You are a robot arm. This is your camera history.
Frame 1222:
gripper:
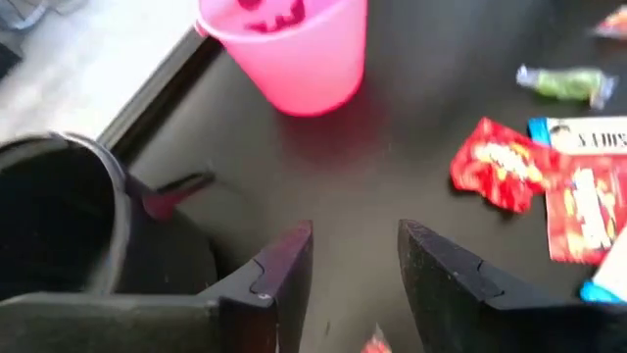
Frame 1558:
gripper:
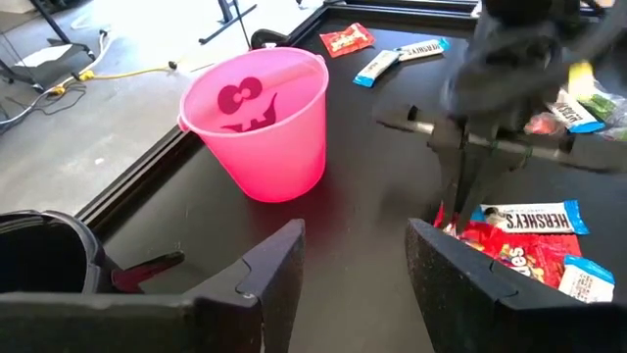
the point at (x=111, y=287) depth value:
18.0 centimeters
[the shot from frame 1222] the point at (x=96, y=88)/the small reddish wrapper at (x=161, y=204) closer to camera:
the small reddish wrapper at (x=161, y=204)
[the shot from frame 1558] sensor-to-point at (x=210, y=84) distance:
34.6 centimeters
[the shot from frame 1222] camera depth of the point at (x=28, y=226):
23.9 centimeters
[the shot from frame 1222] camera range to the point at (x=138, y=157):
35.6 centimeters
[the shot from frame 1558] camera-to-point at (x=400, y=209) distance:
32.6 centimeters
